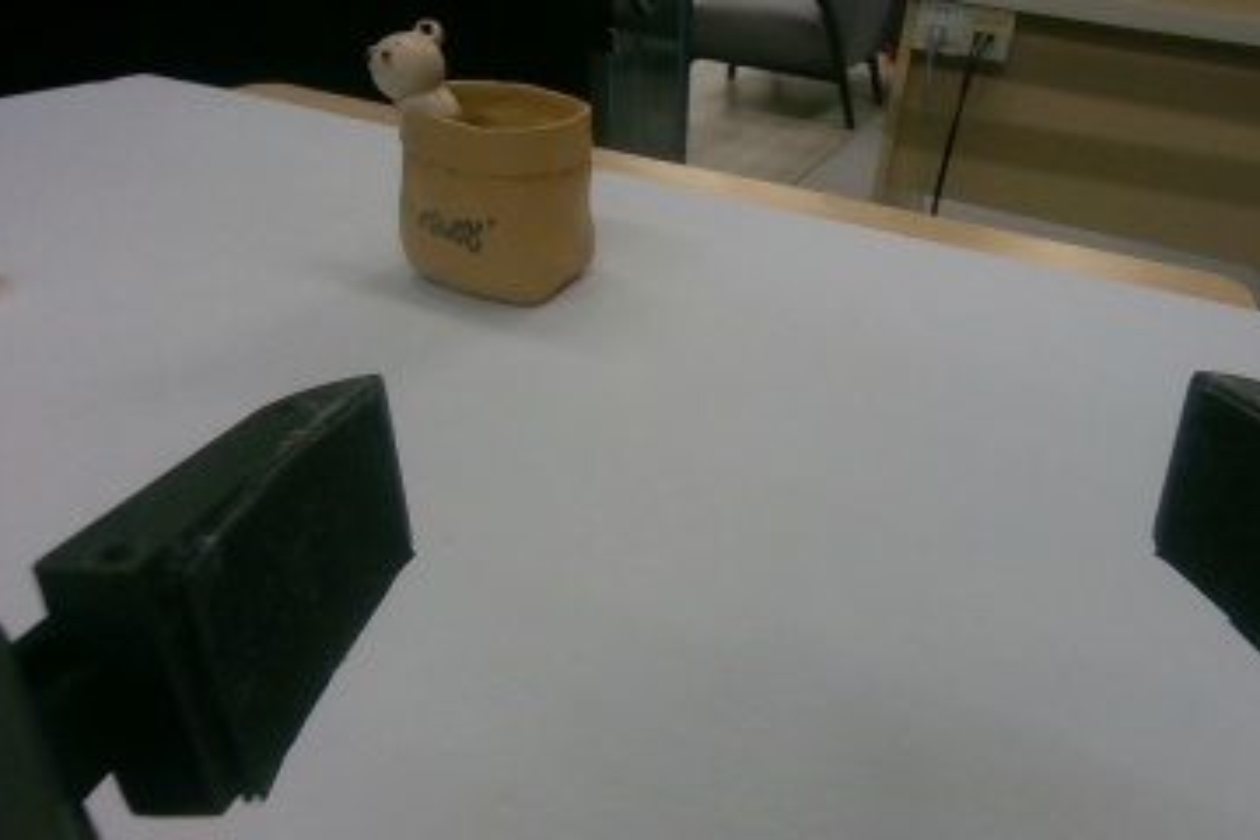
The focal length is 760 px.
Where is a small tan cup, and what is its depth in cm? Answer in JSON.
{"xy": [495, 201], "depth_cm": 30.7}
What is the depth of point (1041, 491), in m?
0.256
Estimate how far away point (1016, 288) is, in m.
0.390
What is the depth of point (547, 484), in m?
0.244
